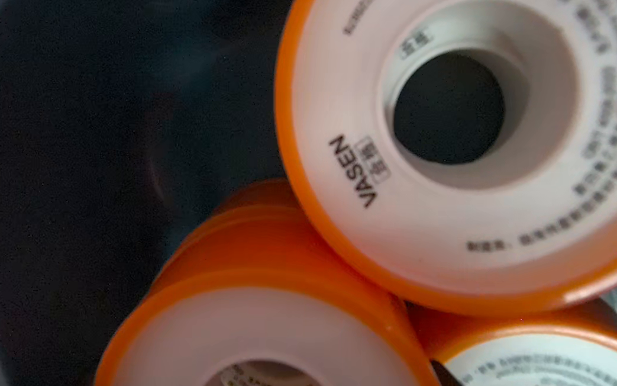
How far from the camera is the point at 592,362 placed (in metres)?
0.102

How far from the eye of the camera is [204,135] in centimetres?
13.3

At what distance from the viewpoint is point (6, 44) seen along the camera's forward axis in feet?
0.249

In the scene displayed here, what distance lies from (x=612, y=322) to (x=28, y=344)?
0.140 m

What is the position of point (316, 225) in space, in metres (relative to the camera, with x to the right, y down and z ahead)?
(0.001, 0.005, 0.077)

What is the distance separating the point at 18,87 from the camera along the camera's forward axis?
85 mm

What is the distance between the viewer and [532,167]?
0.245 ft

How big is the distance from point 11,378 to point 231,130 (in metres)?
0.084

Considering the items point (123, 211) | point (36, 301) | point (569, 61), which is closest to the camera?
point (569, 61)

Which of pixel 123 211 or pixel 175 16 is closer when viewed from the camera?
pixel 175 16

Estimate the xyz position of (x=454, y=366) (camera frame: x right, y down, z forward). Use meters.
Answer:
(0.035, 0.039, 0.106)

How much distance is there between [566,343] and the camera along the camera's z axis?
101mm

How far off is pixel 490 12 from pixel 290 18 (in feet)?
0.117

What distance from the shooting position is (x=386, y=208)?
7.8cm

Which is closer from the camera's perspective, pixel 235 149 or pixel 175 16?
pixel 175 16

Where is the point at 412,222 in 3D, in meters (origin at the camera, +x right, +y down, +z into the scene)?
(0.019, 0.005, 0.078)

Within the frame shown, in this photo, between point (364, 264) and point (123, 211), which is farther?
point (123, 211)

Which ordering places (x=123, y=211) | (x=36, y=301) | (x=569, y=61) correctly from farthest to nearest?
(x=123, y=211) → (x=36, y=301) → (x=569, y=61)

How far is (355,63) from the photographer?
0.073 metres

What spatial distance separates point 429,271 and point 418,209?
0.011m

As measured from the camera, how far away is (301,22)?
0.229 ft

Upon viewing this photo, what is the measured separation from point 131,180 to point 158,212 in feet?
0.050

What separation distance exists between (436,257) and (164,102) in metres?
0.100
